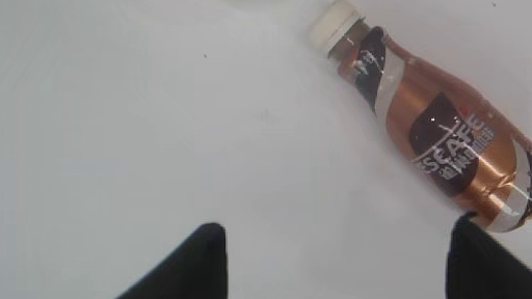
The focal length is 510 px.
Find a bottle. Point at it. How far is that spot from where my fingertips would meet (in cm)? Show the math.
Where the fingertips would meet: pixel (337, 258), depth ~ 12.0 cm
Bottle: pixel (442, 136), depth ~ 27.8 cm
Ahead = object depth - fingertip depth = 27.8 - 12.0 = 15.8 cm
Right of the fingertips ~ 6.0 cm
Down from the fingertips ~ -2.5 cm
Straight-line distance = sqrt(ahead**2 + right**2 + down**2) = sqrt(15.8**2 + 6.0**2 + (-2.5)**2) = 17.1 cm
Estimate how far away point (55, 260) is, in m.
0.33
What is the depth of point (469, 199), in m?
0.29
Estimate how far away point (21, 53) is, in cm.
31.8
